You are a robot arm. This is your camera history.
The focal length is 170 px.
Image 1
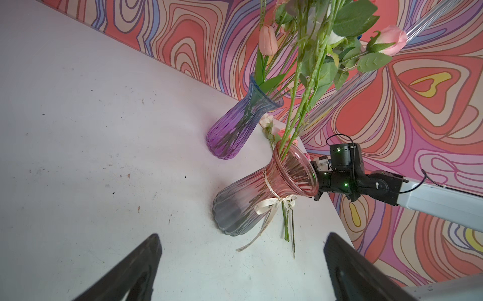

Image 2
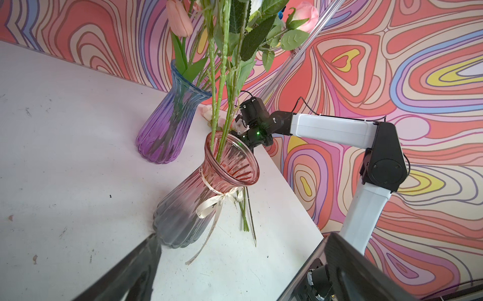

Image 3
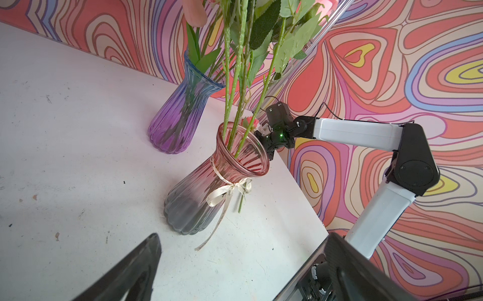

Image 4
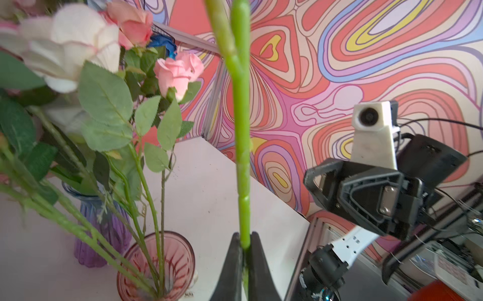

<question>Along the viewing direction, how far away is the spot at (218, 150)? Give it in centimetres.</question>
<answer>about 93 centimeters</answer>
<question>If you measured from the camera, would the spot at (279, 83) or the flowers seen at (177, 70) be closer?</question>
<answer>the flowers seen at (177, 70)</answer>
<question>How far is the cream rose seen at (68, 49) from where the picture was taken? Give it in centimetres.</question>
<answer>about 12 centimeters</answer>
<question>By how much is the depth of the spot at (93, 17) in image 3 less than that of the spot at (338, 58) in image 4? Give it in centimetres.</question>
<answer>15 centimeters</answer>
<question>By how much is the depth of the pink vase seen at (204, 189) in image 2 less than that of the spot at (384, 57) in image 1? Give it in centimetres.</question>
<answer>8 centimeters</answer>
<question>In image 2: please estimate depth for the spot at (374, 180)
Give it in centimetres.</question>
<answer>about 36 centimeters</answer>
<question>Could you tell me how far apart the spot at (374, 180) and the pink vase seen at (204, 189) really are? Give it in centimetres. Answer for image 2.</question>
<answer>about 36 centimeters</answer>
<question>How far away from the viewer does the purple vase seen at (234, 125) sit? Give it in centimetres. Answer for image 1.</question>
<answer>about 43 centimeters</answer>
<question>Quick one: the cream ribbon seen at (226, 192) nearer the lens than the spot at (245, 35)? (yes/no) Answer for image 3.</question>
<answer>no</answer>
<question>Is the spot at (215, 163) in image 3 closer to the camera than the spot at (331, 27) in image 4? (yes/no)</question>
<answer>yes</answer>
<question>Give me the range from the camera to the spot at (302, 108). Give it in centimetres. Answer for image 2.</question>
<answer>about 86 centimeters</answer>
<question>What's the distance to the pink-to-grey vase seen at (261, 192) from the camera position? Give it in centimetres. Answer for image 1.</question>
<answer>about 29 centimeters</answer>
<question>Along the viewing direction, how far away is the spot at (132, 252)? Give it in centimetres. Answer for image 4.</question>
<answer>about 24 centimeters</answer>
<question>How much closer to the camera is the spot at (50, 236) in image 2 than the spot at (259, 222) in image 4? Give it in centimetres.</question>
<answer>41 centimeters</answer>
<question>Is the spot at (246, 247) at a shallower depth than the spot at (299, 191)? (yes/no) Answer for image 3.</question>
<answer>yes</answer>
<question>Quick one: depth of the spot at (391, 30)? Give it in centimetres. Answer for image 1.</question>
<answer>about 33 centimeters</answer>
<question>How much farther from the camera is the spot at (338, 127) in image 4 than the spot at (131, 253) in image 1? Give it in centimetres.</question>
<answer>58 centimeters</answer>
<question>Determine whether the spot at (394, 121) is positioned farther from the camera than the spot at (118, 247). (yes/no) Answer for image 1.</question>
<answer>yes</answer>
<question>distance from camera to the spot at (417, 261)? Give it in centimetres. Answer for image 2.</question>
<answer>about 58 centimeters</answer>
